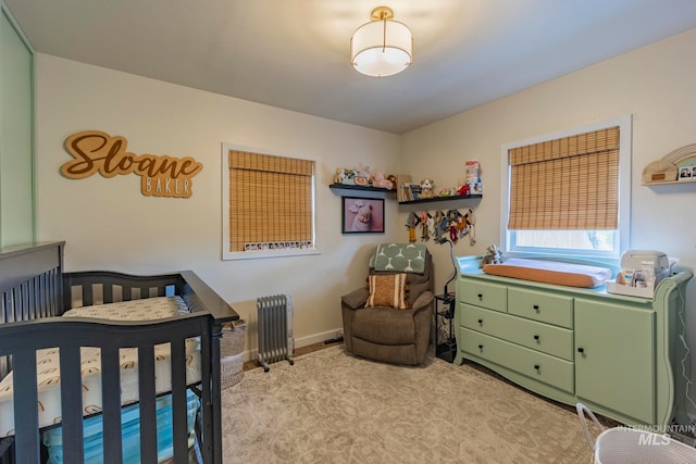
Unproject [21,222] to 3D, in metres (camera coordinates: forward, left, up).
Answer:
(1.86, 1.98, 0.06)

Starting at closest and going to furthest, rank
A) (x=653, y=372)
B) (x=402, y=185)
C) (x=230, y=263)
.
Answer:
(x=653, y=372)
(x=230, y=263)
(x=402, y=185)

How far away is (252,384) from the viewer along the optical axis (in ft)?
8.17

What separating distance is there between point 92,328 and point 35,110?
1.94m

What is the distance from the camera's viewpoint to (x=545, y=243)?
2.71 meters

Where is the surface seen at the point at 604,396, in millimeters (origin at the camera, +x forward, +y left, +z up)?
(1918, -1595, -1023)

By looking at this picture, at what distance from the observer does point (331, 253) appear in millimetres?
3473

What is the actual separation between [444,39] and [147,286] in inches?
106

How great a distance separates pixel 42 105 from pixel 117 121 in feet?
1.35

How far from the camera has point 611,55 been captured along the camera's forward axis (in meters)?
2.17

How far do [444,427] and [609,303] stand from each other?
1281mm

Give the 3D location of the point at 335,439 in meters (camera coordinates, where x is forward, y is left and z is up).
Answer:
(1.83, 0.07, -1.23)

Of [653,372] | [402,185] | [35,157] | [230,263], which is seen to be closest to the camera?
[653,372]

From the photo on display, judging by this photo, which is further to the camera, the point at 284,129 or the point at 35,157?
the point at 284,129

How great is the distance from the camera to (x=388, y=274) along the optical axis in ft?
11.1

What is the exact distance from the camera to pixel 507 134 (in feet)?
9.36

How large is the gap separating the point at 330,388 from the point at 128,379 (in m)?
1.52

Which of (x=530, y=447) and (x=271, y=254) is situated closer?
(x=530, y=447)

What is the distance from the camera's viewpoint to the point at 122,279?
2.25 metres

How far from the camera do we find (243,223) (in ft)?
9.62

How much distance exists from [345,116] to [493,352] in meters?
2.69

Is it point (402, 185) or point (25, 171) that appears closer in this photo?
point (25, 171)

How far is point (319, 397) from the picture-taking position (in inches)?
89.7
